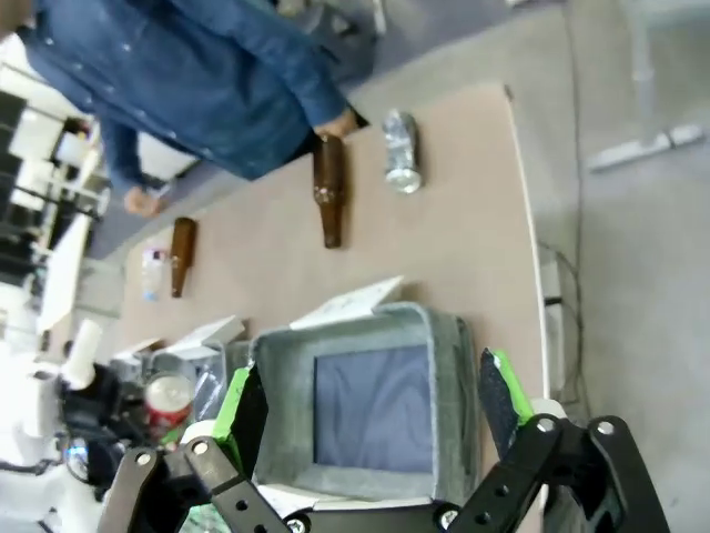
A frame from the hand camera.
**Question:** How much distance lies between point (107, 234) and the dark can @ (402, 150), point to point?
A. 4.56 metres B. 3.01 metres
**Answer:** A

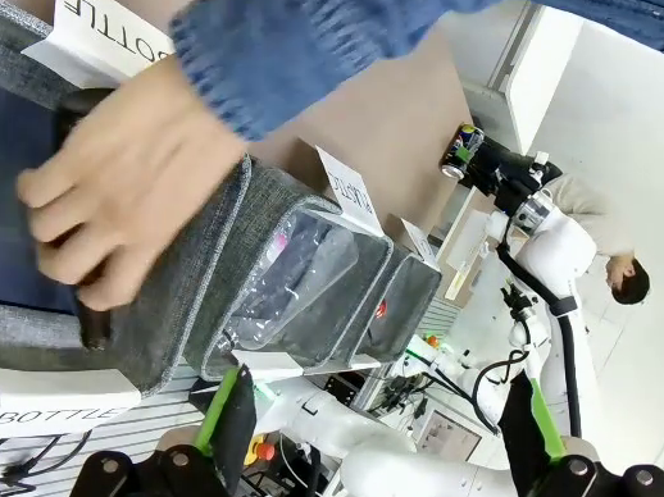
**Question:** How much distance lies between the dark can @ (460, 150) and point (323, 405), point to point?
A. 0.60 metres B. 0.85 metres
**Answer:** A

